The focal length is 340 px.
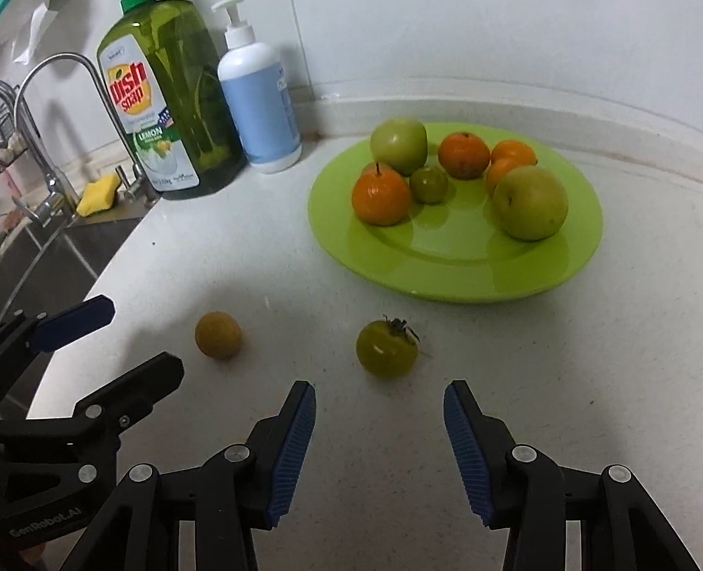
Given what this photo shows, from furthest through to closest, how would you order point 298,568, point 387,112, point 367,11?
point 387,112
point 367,11
point 298,568

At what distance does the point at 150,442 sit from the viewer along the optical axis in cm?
16.4

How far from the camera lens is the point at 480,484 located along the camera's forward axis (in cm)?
6.9

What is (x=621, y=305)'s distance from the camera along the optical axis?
0.165 meters

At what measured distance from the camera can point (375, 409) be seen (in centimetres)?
15.9

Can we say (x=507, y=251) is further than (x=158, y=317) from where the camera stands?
No

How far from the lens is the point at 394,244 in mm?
220

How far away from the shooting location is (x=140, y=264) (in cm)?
28.1

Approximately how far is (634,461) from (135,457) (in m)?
0.279

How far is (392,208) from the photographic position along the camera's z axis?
219mm

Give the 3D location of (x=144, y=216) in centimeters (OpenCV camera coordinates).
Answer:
(-27.0, -9.1, 37.7)

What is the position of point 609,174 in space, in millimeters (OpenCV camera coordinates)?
(252, -115, 253)

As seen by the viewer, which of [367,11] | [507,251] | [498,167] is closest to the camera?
[507,251]

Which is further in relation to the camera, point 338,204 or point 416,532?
point 338,204

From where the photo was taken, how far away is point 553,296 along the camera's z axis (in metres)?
0.181

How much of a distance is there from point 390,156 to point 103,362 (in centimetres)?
28.0

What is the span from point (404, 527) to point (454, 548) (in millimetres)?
25

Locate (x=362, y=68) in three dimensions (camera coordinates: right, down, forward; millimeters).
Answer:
(7, -229, 305)

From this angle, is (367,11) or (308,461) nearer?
(308,461)

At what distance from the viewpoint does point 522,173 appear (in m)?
0.184

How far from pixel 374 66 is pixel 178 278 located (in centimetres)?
27.9

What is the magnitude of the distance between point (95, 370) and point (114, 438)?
0.169 metres

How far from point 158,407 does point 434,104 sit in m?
0.355
